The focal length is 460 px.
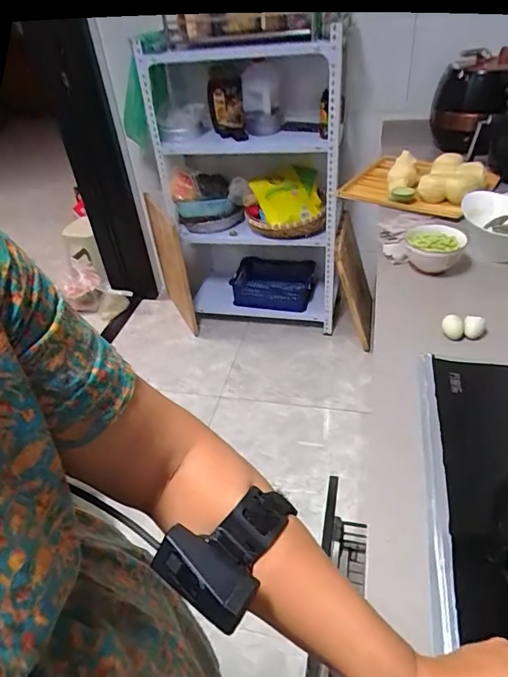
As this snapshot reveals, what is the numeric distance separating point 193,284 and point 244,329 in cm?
33.6

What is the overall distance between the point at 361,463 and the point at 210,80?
1443 millimetres

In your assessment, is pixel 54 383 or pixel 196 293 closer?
pixel 54 383

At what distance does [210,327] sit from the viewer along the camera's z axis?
2168 mm

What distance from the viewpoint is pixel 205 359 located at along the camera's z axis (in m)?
2.055

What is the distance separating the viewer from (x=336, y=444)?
1.620m

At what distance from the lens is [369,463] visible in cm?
154.5

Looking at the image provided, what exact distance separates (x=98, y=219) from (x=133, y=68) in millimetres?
815

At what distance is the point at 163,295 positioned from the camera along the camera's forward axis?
2384 mm

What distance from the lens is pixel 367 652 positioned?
0.948 ft

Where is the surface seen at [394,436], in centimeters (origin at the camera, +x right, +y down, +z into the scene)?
(48.6, 33.9, 157.5)

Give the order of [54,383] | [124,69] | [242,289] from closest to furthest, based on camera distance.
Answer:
[54,383] → [124,69] → [242,289]

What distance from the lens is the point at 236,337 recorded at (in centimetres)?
207.3

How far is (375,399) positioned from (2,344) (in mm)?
1602

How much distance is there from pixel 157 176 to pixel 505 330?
1.354 meters

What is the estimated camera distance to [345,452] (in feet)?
5.224

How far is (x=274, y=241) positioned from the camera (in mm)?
1815

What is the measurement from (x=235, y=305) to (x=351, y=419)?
2.528ft

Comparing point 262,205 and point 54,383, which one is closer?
point 54,383

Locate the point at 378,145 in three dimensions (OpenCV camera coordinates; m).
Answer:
(0.486, -0.754, 1.778)

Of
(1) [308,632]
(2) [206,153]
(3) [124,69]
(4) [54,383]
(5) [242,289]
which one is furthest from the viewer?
(5) [242,289]

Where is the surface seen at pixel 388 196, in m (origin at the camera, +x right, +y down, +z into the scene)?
(0.382, -0.402, 1.292)
